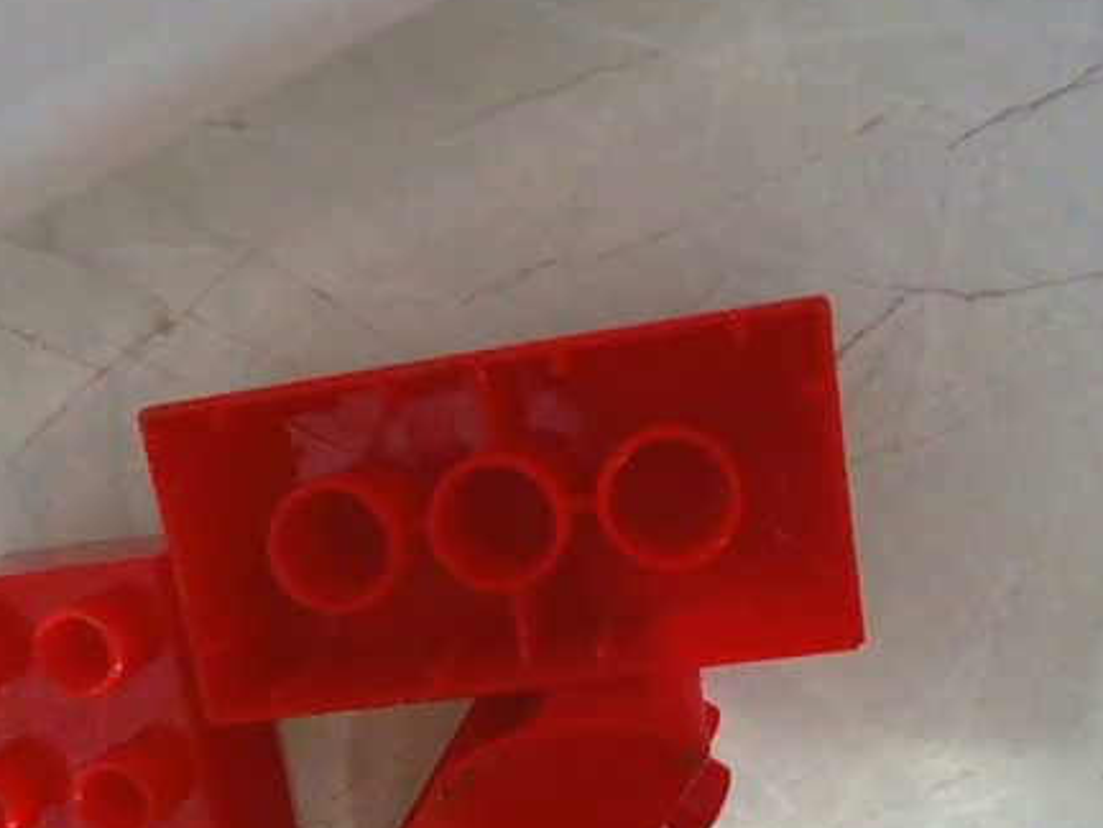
- Counting pixel columns from the left edge, does the long red block at x=621, y=502 sit in a lower-numbered column than the studded red block at x=93, y=803?
= no
- Which has less clearance from the photo's top edge, the long red block at x=621, y=502 or the studded red block at x=93, y=803?
= the long red block
- To make the studded red block at x=93, y=803's bounding box enclose the long red block at x=621, y=502 as well, do you extend it on the left or right side?
= right
